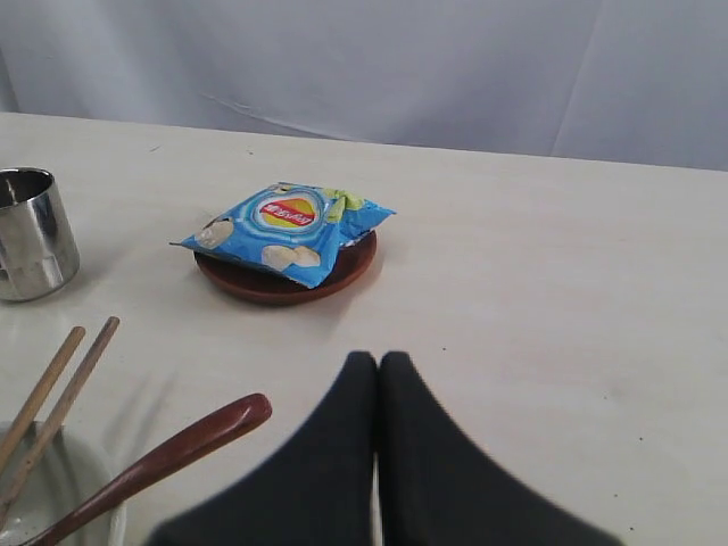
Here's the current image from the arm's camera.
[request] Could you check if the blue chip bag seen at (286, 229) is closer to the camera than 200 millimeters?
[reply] No.
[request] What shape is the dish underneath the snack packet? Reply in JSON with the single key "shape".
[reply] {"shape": "round"}
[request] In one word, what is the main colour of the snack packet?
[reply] Blue
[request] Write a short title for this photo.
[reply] Tabletop with snack and utensils
